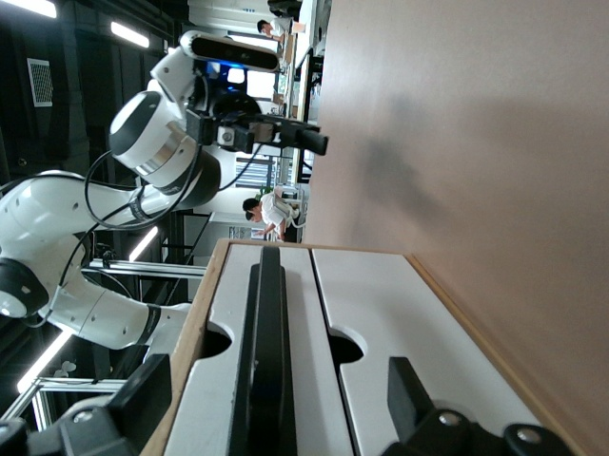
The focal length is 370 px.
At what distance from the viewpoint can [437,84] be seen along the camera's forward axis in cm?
37.0

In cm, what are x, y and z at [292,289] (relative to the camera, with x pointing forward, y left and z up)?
(28.7, 1.1, -4.7)

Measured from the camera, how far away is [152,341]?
28.60 inches

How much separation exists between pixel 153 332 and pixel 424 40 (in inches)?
26.98

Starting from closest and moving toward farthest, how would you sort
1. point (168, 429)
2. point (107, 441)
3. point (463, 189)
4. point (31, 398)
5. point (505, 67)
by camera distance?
point (107, 441)
point (168, 429)
point (505, 67)
point (463, 189)
point (31, 398)

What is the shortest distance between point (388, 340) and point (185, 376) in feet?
0.41

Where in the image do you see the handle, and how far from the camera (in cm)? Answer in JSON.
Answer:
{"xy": [269, 361], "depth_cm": 15.6}

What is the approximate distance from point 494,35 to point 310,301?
24.4cm

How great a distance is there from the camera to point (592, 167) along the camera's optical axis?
7.22 inches

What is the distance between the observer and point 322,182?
112.2cm

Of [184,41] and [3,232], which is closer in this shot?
[184,41]

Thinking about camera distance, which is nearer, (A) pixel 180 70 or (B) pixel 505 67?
(B) pixel 505 67

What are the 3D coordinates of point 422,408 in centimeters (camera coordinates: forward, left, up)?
(11.4, -3.6, -5.6)

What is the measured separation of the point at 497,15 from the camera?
27.6cm

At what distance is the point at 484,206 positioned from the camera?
0.27 m

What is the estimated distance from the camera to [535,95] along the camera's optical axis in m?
0.23

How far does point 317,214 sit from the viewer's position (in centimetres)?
116.6

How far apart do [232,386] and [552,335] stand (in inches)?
6.82
